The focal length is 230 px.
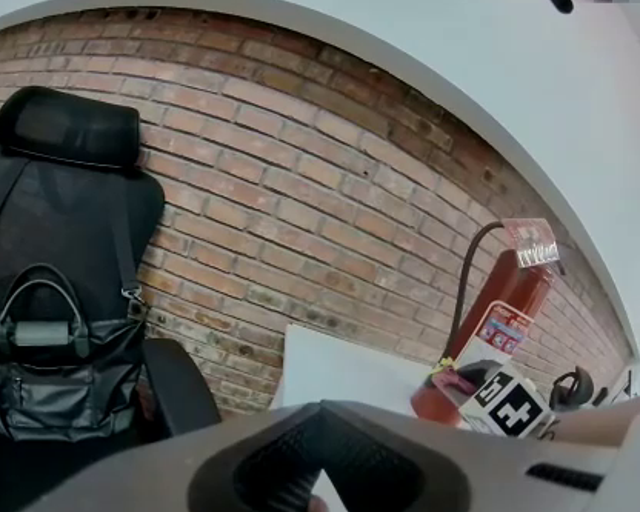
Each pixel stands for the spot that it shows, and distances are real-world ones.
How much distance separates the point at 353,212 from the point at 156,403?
1.869 ft

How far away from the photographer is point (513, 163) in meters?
0.554

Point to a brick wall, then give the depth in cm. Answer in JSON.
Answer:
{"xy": [291, 183], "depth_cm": 56.2}

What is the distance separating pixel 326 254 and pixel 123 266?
0.503 meters

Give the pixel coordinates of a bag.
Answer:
[51,360]

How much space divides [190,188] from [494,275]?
0.722 metres

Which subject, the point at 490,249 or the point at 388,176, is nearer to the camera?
the point at 388,176

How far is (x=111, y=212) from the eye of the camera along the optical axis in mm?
437

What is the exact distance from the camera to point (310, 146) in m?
0.551

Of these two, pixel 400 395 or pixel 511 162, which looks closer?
pixel 400 395

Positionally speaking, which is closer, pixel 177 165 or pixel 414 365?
pixel 177 165

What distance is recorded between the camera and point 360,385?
1.557 ft

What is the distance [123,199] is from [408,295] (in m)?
0.796

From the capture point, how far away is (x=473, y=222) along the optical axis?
2.087 feet

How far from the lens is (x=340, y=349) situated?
599 mm

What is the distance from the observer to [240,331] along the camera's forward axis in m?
0.619

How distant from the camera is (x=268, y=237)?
0.580m

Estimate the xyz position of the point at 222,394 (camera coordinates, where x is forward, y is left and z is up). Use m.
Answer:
(0.656, 0.331, -0.457)

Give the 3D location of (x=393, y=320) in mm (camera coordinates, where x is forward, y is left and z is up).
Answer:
(665, -222, -193)
